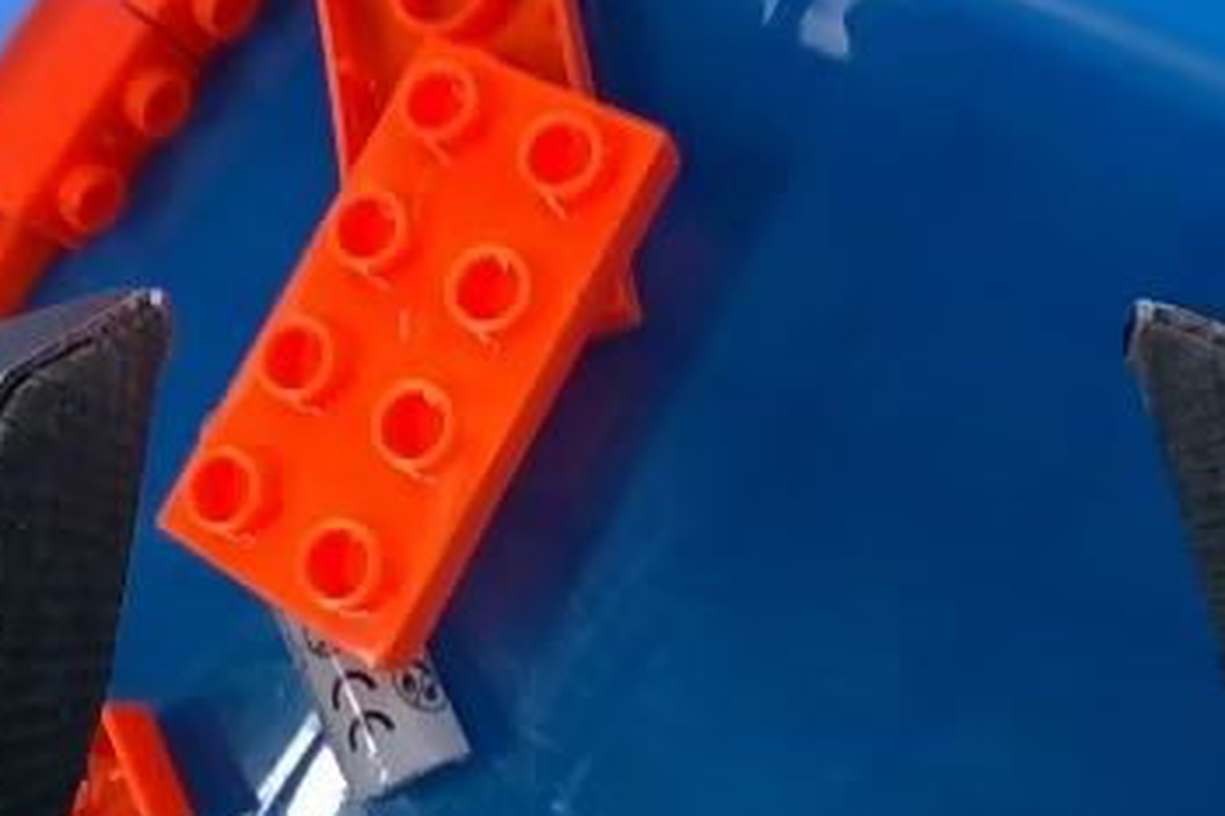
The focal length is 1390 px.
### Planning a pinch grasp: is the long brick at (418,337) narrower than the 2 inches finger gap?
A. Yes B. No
A.

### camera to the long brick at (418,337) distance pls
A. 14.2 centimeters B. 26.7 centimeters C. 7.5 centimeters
A.

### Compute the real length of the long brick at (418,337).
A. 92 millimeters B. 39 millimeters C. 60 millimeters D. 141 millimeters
C.

